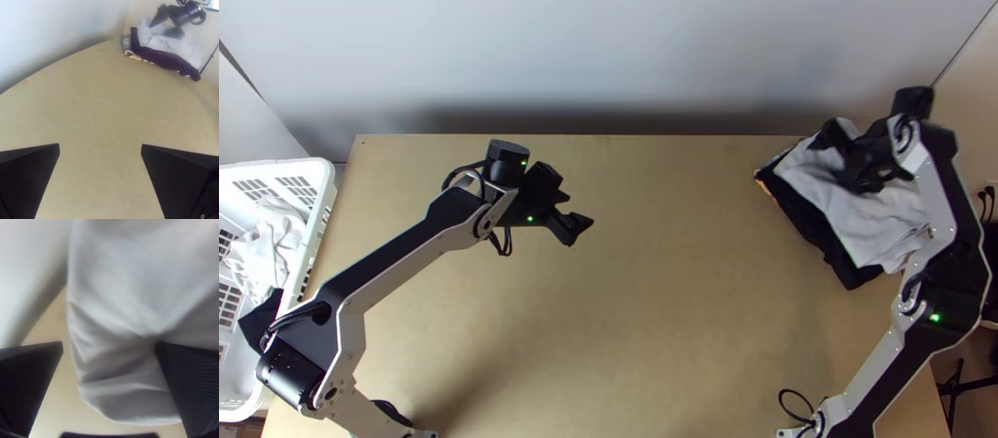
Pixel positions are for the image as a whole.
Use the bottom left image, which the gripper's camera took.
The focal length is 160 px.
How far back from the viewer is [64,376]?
30.0 cm

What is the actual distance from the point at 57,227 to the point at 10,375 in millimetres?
414

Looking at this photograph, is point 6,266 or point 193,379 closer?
point 193,379

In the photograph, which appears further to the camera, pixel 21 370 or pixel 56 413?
pixel 56 413

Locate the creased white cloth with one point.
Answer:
(119,307)

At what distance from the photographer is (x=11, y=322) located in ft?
1.87

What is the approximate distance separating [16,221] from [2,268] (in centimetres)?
14.8

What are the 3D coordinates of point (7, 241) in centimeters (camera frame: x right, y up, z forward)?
(-26.0, 20.7, 27.8)

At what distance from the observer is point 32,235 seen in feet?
1.02

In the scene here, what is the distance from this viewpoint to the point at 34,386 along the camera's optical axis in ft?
0.24

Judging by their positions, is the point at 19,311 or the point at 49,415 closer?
the point at 49,415

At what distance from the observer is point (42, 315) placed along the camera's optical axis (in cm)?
32.5

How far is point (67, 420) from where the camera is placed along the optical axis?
311 mm

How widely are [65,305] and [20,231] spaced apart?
235mm

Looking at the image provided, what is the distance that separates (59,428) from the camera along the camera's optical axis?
331 mm

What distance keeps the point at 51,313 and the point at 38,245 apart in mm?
215

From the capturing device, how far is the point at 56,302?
0.30 metres

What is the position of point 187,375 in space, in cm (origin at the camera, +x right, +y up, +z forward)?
(4.0, -2.6, 7.1)
